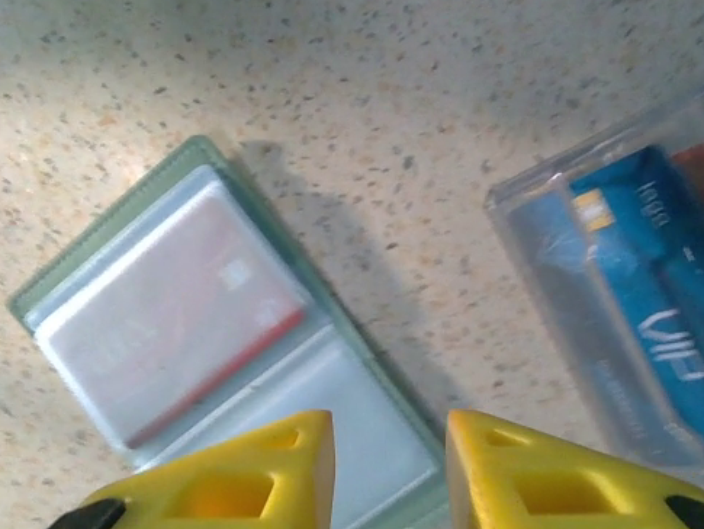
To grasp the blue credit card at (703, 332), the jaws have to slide right.
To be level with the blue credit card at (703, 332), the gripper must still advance 5.3 centimeters.
